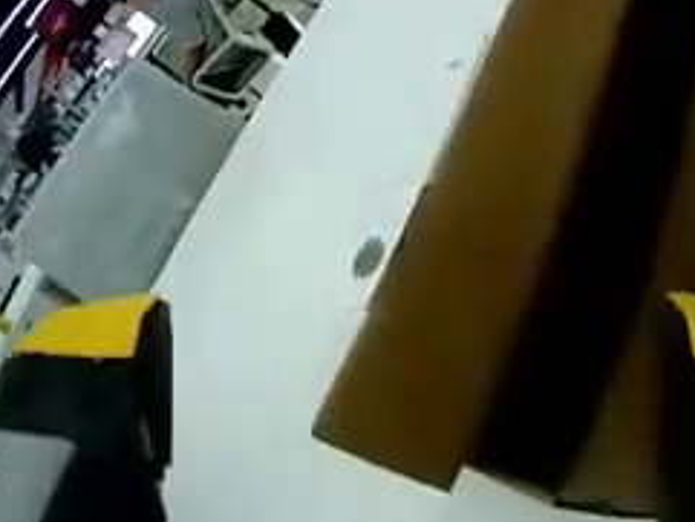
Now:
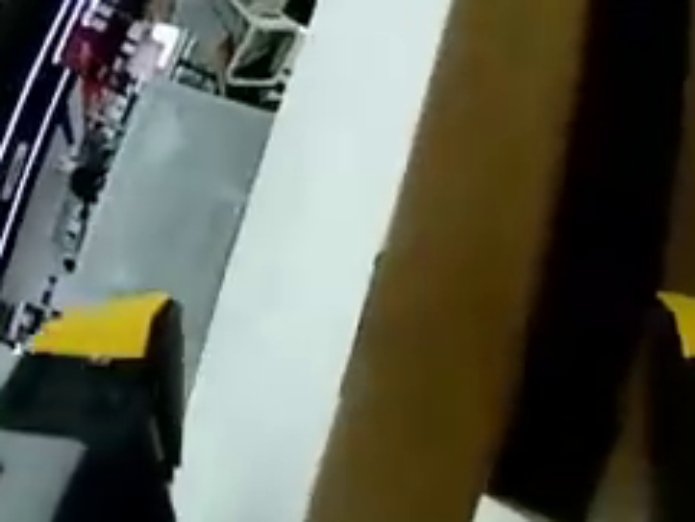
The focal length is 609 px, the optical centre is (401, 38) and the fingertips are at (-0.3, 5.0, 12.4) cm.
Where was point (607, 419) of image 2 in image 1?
[592, 398]
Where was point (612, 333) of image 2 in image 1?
[603, 324]
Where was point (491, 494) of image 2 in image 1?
[472, 464]
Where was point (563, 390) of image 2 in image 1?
[550, 373]
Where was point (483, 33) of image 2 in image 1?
[523, 46]
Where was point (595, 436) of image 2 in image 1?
[579, 412]
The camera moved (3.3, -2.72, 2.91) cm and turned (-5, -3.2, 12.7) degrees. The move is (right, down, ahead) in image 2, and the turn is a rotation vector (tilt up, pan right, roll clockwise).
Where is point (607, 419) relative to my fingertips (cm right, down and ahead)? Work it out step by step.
Same point in image 1: (592, 398)
Lens distortion: too large to triangulate
Estimated depth ≈ 14.7 cm
Right of the camera ≈ 6.1 cm
Down from the camera ≈ 11.3 cm
From the fingertips = (right, down, depth) − fingertips = (6.1, 11.3, 14.7) − (-0.3, 5.0, 12.4) = (6.4, 6.3, 2.3) cm
Between the fingers? no
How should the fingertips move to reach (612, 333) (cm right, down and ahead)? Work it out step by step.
Same point in image 1: (603, 324)
Lens distortion: too large to triangulate
Estimated depth ≈ 16.3 cm
Right of the camera ≈ 6.5 cm
Down from the camera ≈ 9.0 cm
From the fingertips = (right, down, depth) − fingertips = (6.5, 9.0, 16.3) − (-0.3, 5.0, 12.4) = (6.8, 4.0, 3.9) cm
Between the fingers? no
